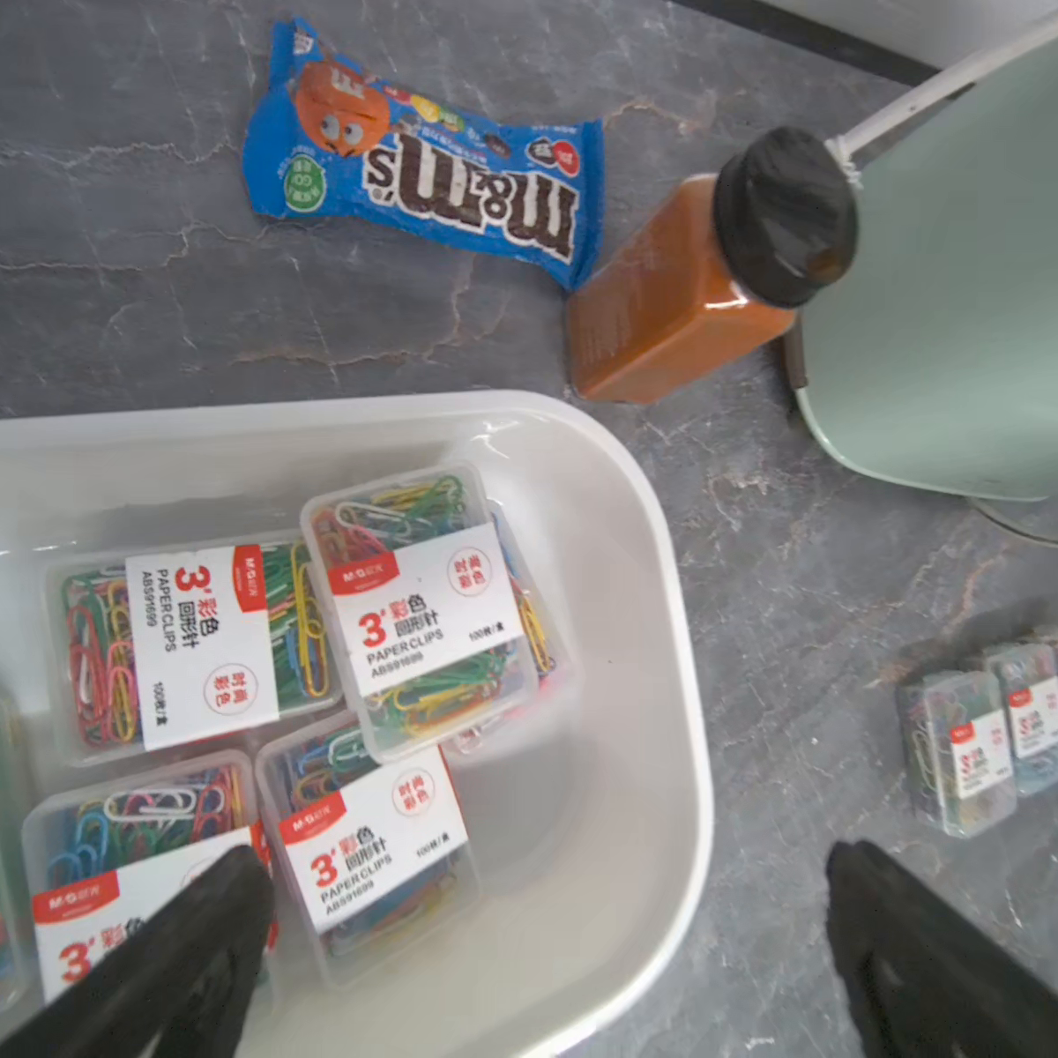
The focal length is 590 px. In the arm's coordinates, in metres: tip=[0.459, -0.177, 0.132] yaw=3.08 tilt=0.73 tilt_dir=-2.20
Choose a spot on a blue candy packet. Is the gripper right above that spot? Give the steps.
Blue candy packet: at (356, 148)
Spot straight below the gripper: (413, 750)
Error right in the image ~ -0.022 m
Error up in the image ~ 0.185 m
Image right, in the arm's axes = (cos(yaw), sin(yaw)) = (cos(3.08), sin(3.08)) = (-0.998, 0.062)
Image up, in the arm's axes = (-sin(yaw), cos(yaw)) = (-0.062, -0.998)
Move = error right * image right + error up * image up = -0.022 * (-0.998, 0.062) + 0.185 * (-0.062, -0.998) = (0.010, -0.186) m
Target = tip + move = (0.459, -0.177) + (0.010, -0.186) = (0.469, -0.363) m
Distance to move = sqrt(0.010**2 + (-0.186)**2) = 0.186 m
Lined up (within 0.02 m)? 0.186 >= 0.02, so no
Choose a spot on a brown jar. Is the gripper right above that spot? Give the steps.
Brown jar: at (750, 236)
Spot straight below the gripper: (413, 750)
Error right in the image ~ 0.069 m
Error up in the image ~ 0.132 m
Image right, in the arm's axes = (cos(yaw), sin(yaw)) = (cos(3.08), sin(3.08)) = (-0.998, 0.062)
Image up, in the arm's axes = (-sin(yaw), cos(yaw)) = (-0.062, -0.998)
Move = error right * image right + error up * image up = 0.069 * (-0.998, 0.062) + 0.132 * (-0.062, -0.998) = (-0.077, -0.127) m
Target = tip + move = (0.459, -0.177) + (-0.077, -0.127) = (0.382, -0.304) m
Distance to move = sqrt((-0.077)**2 + (-0.127)**2) = 0.149 m
Lined up (within 0.02 m)? 0.149 >= 0.02, so no
